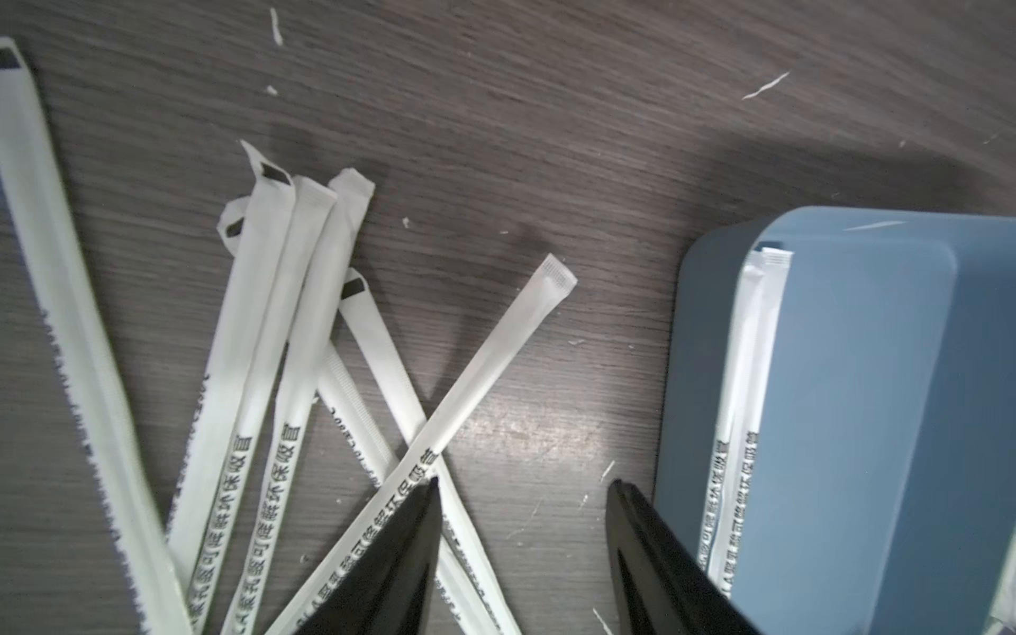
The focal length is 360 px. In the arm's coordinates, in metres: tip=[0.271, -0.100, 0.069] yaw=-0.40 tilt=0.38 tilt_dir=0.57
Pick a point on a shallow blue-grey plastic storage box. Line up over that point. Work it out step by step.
Shallow blue-grey plastic storage box: at (880, 519)
Where the gripper would land: (484, 412)
Gap right in the image ≈ 0.229 m
Gap up in the image ≈ -0.082 m
Image right, in the arm's axes = (cos(yaw), sin(yaw)) = (cos(-0.40), sin(-0.40)) = (0.921, -0.389)
Image up, in the arm's axes = (-sin(yaw), cos(yaw)) = (0.389, 0.921)
Move = gap right × image right + gap up × image up = 0.229 × (0.921, -0.389) + (-0.082) × (0.389, 0.921) = (0.179, -0.165) m
Target = tip + move = (0.271, -0.100) + (0.179, -0.165) = (0.450, -0.265) m
Length of the move = √(0.179² + (-0.165)²) = 0.243 m
Already lined up (within 0.02 m)? 0.243 ≥ 0.02, so no
